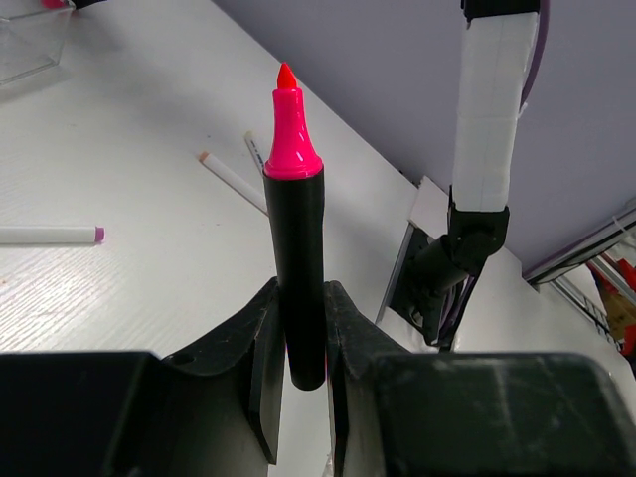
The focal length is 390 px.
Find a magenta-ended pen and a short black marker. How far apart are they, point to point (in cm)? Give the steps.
Magenta-ended pen: pixel (50, 235), depth ≈ 27.4 cm
Short black marker: pixel (296, 257), depth ≈ 11.2 cm
Gap across the image ≈ 18.6 cm
Depth gap = 27.4 − 11.2 = 16.2 cm
Total distance = √(gap across the image² + depth gap²) = √(18.6² + 16.2²) = 24.7 cm
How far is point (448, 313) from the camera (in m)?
0.524
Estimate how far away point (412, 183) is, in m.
0.780
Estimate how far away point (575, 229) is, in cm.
72.4
